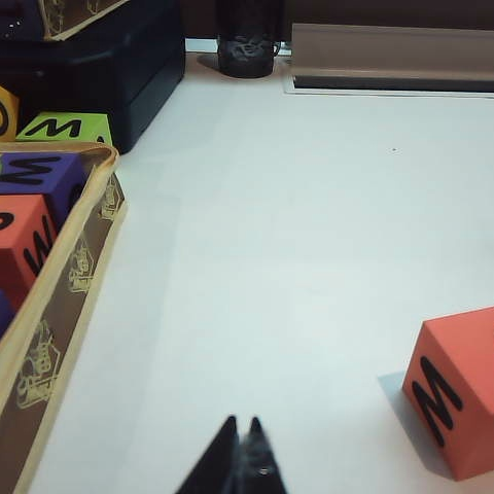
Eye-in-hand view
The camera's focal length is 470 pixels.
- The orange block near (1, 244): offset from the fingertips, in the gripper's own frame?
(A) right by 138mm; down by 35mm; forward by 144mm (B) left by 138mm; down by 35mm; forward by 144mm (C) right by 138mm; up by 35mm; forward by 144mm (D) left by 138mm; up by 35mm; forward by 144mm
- B
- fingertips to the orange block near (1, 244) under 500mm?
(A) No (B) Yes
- B
